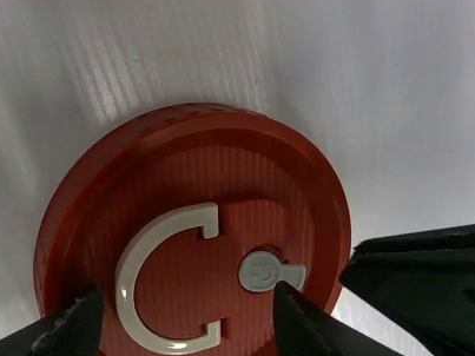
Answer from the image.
1. What's the horizontal offset of the lid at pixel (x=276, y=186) from the tool tip in this view?
right 32 millimetres
2. How far must the arm move sideways so the gripper is aligned with the white C-shaped handle?
left 18 millimetres
3. Tell me the along-axis distance from the gripper's tips to the lid.
approx. 35 millimetres
